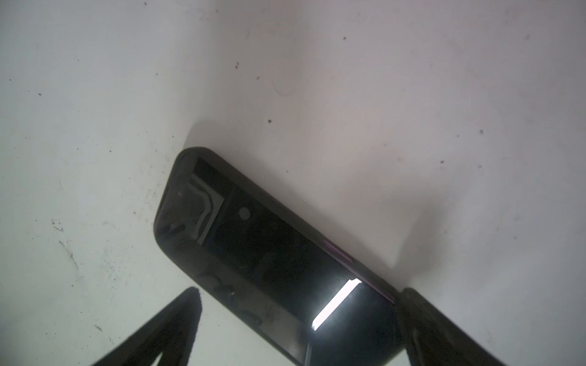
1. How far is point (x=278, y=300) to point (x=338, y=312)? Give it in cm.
3.4 cm
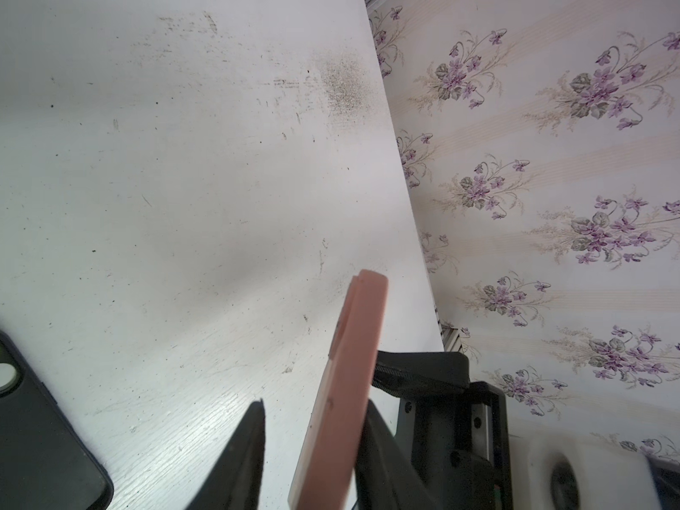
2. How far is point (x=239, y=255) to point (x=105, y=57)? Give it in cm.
19.5 cm
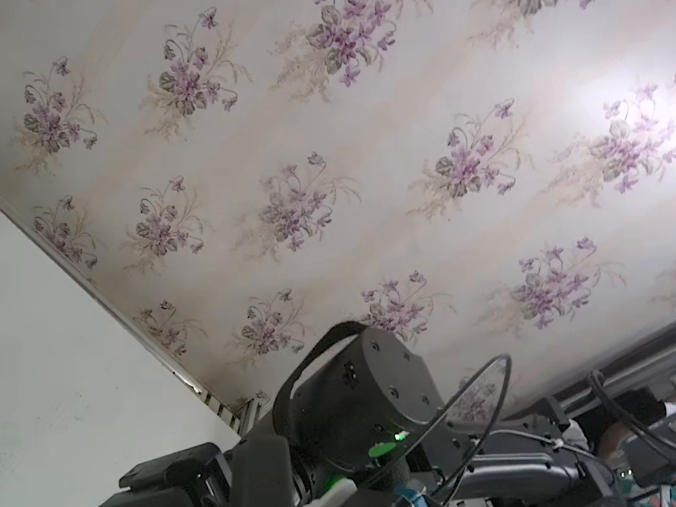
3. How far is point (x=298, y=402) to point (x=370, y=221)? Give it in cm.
49.0 cm
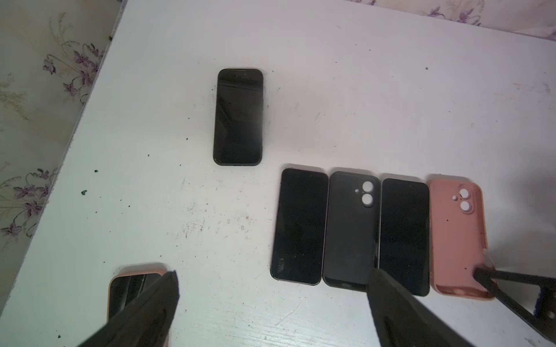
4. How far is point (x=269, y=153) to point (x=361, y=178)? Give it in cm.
14.4 cm
